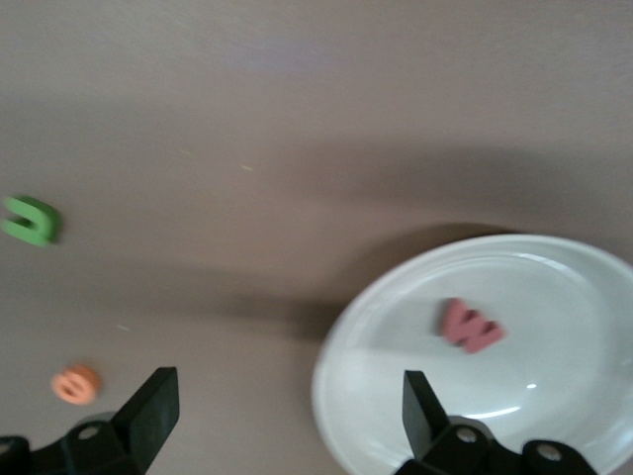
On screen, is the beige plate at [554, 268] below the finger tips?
No.

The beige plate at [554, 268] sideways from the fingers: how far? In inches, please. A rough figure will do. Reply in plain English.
The lateral move that lines the hand up with the beige plate at [554, 268] is 5 in right.

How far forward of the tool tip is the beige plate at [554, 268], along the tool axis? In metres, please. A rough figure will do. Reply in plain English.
Depth-wise, along the approach, the beige plate at [554, 268] lies in front of the fingers by 0.04 m.

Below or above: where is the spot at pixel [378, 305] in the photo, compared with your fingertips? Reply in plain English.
In the photo, the spot at pixel [378, 305] is above the fingertips.

